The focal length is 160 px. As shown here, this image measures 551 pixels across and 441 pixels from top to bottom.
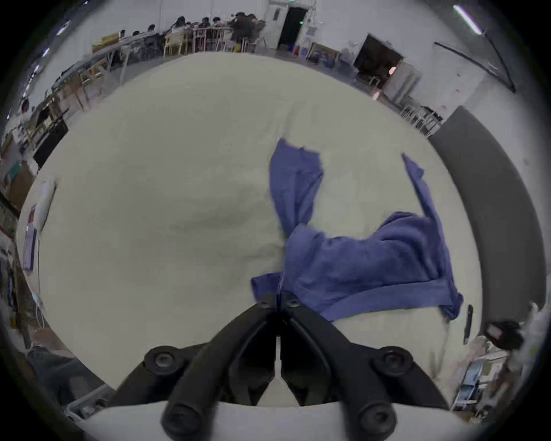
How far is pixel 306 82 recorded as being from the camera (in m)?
0.523

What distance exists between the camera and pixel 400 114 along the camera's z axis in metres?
3.403

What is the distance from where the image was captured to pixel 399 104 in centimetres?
371.4

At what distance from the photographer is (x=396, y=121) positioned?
0.678 metres

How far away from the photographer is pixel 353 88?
0.778m

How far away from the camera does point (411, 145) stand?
54.8cm
